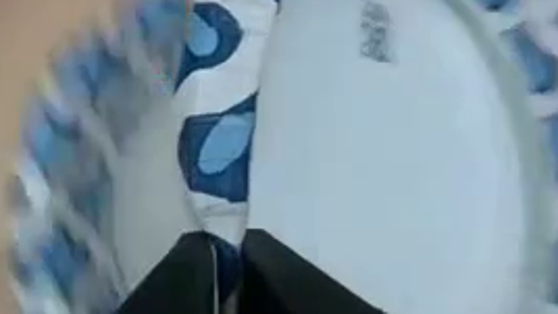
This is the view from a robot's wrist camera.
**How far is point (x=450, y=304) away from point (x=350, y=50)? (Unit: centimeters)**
7.4 centimeters

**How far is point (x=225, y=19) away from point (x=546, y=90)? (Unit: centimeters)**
13.9 centimeters

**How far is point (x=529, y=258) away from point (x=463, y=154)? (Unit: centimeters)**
3.9 centimeters

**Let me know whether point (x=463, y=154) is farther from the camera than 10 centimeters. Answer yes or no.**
yes

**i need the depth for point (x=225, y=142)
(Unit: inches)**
4.2 inches

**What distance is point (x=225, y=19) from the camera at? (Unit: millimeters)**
112 millimeters

